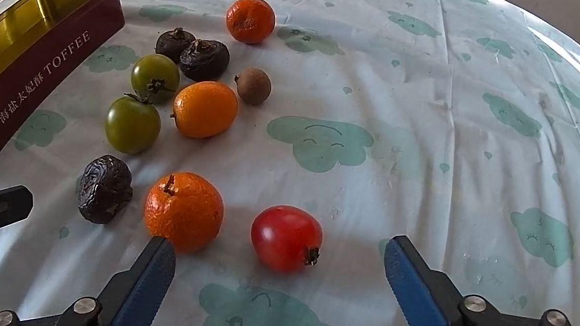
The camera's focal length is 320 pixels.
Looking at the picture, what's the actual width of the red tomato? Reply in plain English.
Edge to edge, the red tomato spans 1.3 inches.

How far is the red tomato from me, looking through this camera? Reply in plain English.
From where the picture was taken, the red tomato is about 5.4 inches away.

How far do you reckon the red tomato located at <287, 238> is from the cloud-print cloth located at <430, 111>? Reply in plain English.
The vector from the red tomato located at <287, 238> to the cloud-print cloth located at <430, 111> has a length of 6.4 inches.

